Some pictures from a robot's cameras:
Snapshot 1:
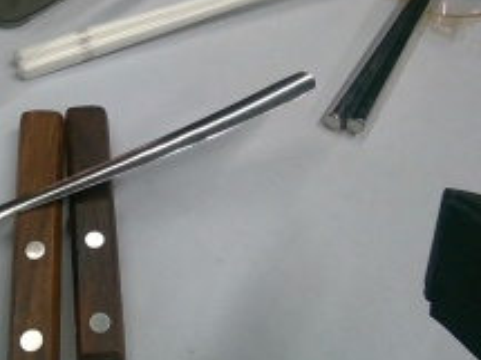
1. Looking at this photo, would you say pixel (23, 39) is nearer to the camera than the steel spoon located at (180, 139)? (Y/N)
N
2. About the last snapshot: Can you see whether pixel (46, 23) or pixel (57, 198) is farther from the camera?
pixel (46, 23)
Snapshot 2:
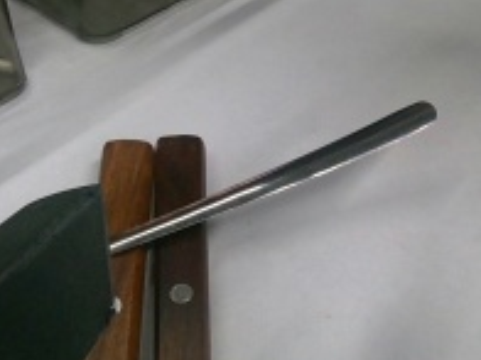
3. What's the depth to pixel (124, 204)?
about 16.3cm
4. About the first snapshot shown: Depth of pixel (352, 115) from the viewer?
about 22.3cm
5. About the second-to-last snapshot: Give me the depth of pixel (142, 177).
about 17.9cm
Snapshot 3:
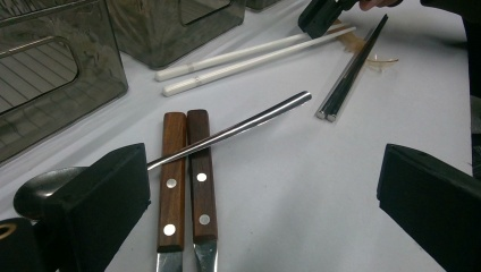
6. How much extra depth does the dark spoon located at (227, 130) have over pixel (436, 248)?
about 10.0cm
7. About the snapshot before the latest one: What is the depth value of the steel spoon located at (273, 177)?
about 16.0cm
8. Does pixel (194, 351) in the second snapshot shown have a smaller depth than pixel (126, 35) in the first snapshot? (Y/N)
Y
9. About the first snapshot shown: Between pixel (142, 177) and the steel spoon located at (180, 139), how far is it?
about 2.4cm
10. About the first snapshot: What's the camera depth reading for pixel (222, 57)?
about 23.6cm
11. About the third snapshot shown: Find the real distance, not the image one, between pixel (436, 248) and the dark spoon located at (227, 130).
about 12.3cm
